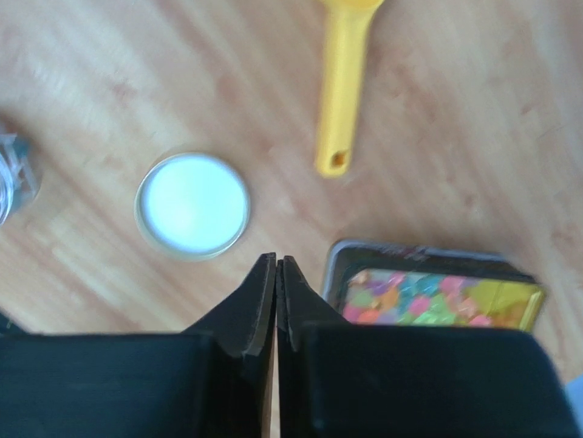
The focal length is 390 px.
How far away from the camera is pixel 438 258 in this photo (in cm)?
33.4

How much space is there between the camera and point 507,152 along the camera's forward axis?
0.334 metres

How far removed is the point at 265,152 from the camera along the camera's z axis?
0.305 metres

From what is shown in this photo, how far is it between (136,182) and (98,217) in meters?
0.043

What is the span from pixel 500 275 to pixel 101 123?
32.6cm

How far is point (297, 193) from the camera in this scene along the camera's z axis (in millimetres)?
320

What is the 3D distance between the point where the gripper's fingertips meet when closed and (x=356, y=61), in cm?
17.0

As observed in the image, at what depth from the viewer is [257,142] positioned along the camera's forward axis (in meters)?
0.301

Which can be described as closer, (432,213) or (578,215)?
(432,213)

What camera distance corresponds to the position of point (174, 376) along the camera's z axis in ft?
0.103

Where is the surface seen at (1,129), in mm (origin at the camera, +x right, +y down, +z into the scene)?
(-200, -61, 259)

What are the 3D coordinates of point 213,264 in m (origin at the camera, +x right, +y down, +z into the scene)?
(-0.067, 0.039, 0.332)

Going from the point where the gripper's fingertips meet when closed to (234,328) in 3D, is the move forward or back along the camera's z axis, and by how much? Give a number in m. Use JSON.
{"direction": "back", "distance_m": 0.071}

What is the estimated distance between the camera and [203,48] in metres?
0.273

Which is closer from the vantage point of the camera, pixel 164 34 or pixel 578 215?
pixel 164 34

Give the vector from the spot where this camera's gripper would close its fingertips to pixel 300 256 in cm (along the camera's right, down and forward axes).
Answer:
(1.5, 1.6, 19.1)

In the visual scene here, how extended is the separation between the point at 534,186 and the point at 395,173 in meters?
0.129

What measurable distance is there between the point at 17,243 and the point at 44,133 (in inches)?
3.67

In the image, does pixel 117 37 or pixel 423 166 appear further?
pixel 423 166

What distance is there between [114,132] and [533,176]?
1.137 feet

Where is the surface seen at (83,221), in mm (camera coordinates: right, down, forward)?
(-165, 2, 302)

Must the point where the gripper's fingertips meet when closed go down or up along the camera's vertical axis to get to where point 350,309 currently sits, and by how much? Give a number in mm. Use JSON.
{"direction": "down", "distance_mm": 61}

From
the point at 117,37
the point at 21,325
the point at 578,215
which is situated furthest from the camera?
the point at 578,215

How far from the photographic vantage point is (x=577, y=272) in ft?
1.273

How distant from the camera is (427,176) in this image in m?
0.332

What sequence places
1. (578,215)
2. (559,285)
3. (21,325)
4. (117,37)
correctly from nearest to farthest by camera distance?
(117,37)
(21,325)
(578,215)
(559,285)

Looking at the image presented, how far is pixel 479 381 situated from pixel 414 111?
1.005 ft
